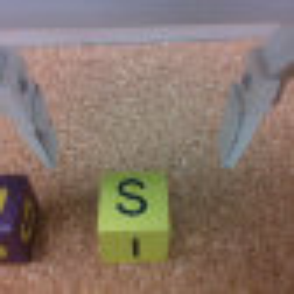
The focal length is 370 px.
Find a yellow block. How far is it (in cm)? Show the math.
Position in the image: (134, 218)
Edges: (134, 173), (134, 260)
Apparent size = 260 - 173 = 87 px
Physical size: about 4.4 cm
Distance = focal length * physical size / apparent size = 370 * 4.4 / 87 = 18.7 cm
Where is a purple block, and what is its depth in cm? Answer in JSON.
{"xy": [15, 218], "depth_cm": 17.2}
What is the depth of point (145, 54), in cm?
31.4
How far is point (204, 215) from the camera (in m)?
0.214
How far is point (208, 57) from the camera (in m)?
0.312
